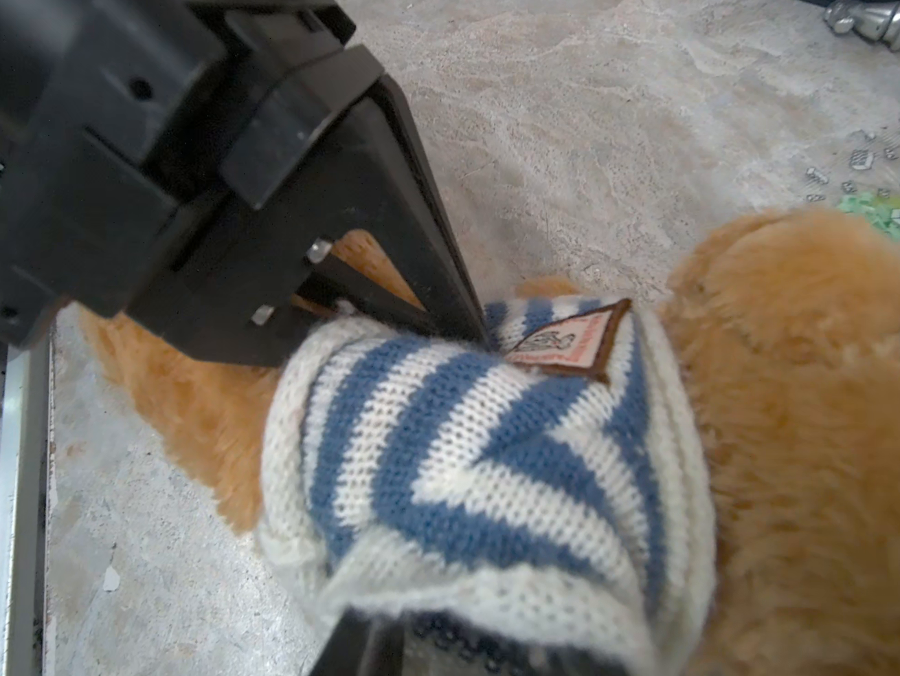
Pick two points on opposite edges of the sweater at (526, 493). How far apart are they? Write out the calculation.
Physical size ≈ 9.2 cm
Edges: (262, 493), (710, 493)
Size in the image = 710 - 262 = 448 px
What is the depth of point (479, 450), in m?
0.082
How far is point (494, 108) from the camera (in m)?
0.292
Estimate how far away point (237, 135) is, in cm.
7.1
